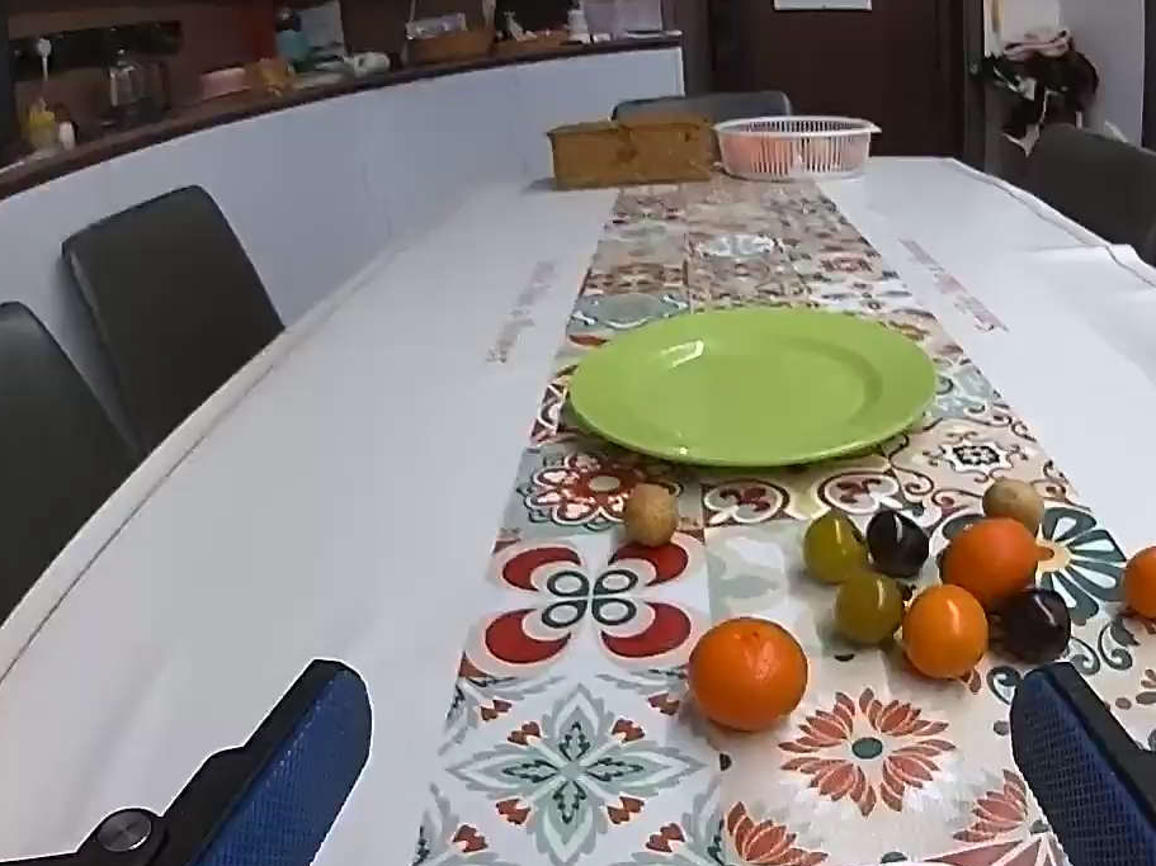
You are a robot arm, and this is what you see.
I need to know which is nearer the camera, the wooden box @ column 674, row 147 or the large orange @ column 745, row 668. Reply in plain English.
The large orange is nearer the lens.
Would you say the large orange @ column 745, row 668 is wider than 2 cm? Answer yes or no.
Yes.
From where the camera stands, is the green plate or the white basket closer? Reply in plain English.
the green plate
